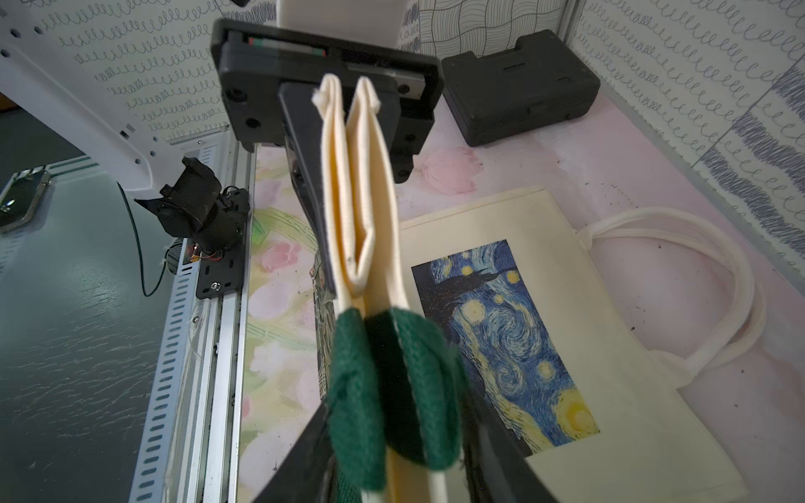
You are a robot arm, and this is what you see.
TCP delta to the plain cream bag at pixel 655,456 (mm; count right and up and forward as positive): (+261, -220, +107)
